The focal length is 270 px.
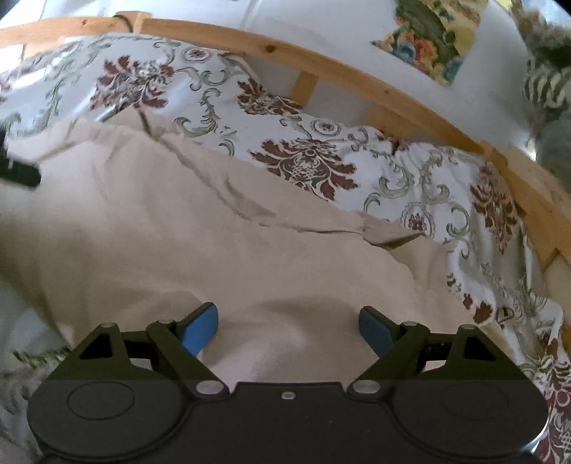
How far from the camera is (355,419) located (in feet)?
0.149

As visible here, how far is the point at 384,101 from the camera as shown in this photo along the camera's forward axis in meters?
0.542

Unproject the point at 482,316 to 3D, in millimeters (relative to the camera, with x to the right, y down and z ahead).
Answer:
(239, 86, 257)

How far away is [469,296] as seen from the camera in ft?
0.935

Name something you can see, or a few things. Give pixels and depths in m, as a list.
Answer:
- curved wooden bed rail (321, 61): 0.510 m

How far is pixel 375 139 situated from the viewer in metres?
0.546

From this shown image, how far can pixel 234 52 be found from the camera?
1.673 ft

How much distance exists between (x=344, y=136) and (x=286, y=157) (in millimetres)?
189

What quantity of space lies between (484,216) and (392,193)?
186 mm

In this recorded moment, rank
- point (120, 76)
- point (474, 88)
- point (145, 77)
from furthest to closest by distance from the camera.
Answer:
point (474, 88) → point (145, 77) → point (120, 76)

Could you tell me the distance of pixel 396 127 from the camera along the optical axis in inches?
22.65

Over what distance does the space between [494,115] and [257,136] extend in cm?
69.5

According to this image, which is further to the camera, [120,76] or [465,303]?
[120,76]

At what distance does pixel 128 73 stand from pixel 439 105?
738mm

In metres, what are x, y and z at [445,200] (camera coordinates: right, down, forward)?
(0.275, -0.081, 0.406)

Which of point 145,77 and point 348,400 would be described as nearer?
point 348,400

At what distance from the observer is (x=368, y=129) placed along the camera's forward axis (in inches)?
22.19

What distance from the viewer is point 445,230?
374 mm
